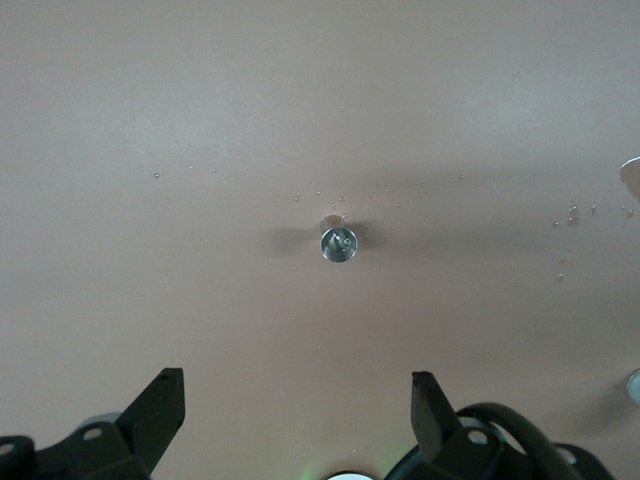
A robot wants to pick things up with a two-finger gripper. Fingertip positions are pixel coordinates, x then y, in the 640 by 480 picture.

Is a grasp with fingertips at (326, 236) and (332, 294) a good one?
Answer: No

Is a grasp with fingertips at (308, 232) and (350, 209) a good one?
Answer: No

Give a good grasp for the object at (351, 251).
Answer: [[313, 247], [361, 233]]

